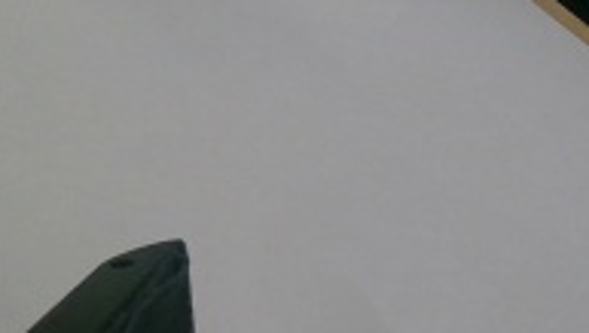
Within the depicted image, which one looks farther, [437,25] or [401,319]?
[437,25]

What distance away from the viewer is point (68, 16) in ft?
0.88

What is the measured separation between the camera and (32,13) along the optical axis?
0.860 ft

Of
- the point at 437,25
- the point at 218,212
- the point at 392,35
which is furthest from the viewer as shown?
the point at 437,25

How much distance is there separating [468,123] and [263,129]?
10.7 centimetres

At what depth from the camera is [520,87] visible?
35.7 centimetres

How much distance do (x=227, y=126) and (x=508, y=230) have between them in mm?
115

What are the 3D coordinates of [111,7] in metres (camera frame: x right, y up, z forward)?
(-0.071, 0.062, 0.283)

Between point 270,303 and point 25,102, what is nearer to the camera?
point 270,303

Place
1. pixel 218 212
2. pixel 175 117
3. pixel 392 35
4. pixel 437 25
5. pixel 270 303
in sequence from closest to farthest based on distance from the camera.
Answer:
pixel 270 303 → pixel 218 212 → pixel 175 117 → pixel 392 35 → pixel 437 25

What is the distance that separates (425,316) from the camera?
207 mm

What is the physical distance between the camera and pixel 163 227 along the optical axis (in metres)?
0.20

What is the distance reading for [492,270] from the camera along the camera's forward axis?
0.23 meters

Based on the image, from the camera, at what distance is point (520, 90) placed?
0.35 meters

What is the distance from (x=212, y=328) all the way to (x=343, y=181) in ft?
0.28

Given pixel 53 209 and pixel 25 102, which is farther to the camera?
pixel 25 102

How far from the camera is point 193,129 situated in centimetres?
24.2

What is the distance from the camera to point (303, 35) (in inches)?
12.50

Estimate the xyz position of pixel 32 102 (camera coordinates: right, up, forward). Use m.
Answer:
(-0.082, 0.020, 0.227)

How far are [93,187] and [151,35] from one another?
9.2 cm

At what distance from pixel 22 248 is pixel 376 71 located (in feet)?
0.61

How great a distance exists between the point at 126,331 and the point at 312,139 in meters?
0.19

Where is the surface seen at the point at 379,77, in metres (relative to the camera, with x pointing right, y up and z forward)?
(0.041, 0.041, 0.312)
